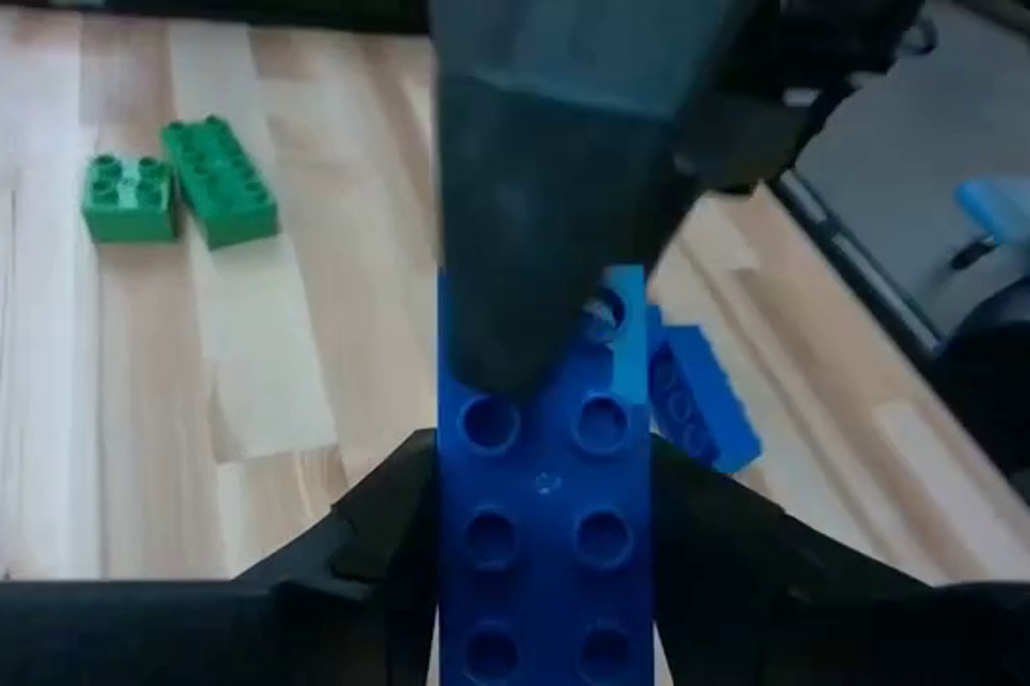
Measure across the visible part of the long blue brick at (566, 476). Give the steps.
Real size ≈ 2.9 cm
Edges: (441, 476), (649, 476)
Apparent size = 649 - 441 = 208 px
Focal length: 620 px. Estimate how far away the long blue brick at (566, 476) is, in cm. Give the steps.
Depth = focal length · real size / apparent size = 620 · 2.9 / 208 = 8.6 cm
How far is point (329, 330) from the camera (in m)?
0.253
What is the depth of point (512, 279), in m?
0.076
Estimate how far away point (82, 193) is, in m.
0.244
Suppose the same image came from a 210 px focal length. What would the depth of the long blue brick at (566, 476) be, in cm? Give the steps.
Depth = focal length · real size / apparent size = 210 · 2.9 / 208 = 2.9 cm
